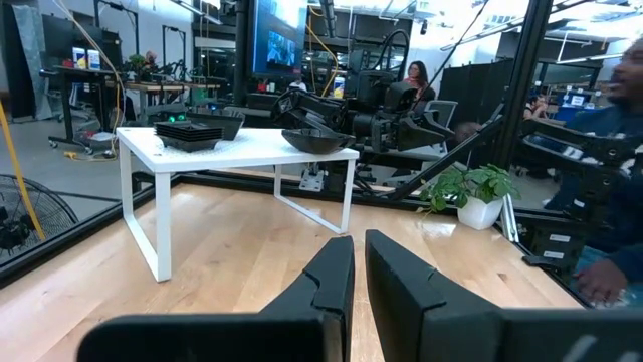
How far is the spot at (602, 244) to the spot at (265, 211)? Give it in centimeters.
79.0 centimetres.

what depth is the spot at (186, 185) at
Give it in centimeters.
75.5 centimetres.

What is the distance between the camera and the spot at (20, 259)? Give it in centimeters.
38.5 centimetres.

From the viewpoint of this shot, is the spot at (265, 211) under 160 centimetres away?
Yes.

